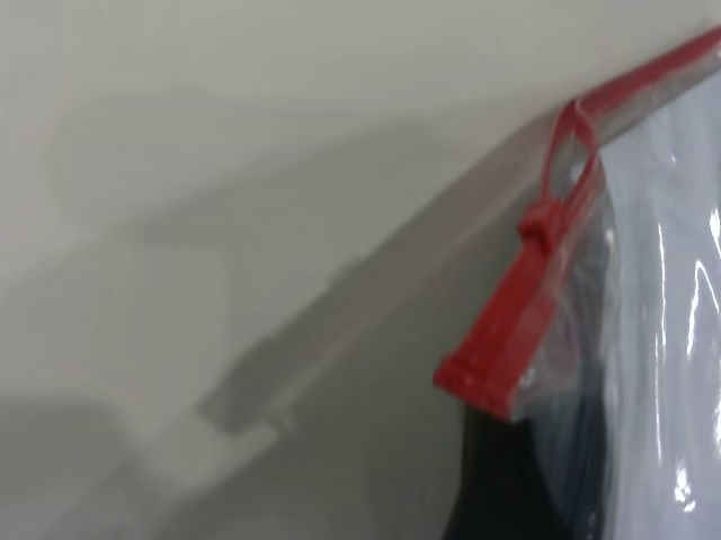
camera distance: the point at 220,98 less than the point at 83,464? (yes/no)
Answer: No.
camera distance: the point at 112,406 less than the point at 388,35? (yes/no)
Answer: Yes.
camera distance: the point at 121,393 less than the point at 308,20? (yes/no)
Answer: Yes.
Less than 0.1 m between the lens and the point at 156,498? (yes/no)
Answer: No.
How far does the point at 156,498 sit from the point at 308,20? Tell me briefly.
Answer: From the point at 308,20 to the point at 156,498 it is 0.124 m.
